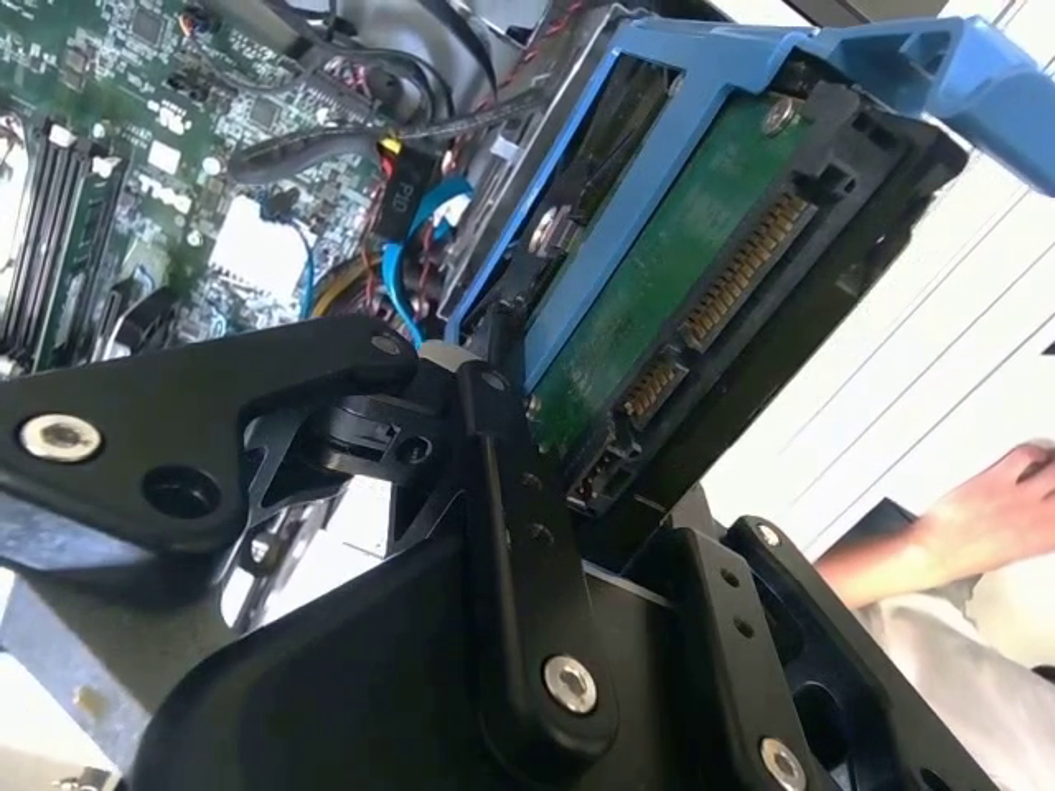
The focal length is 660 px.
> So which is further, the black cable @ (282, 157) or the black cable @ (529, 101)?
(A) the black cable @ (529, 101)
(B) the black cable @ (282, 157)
(A)
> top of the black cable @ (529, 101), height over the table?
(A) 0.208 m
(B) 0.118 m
(B)
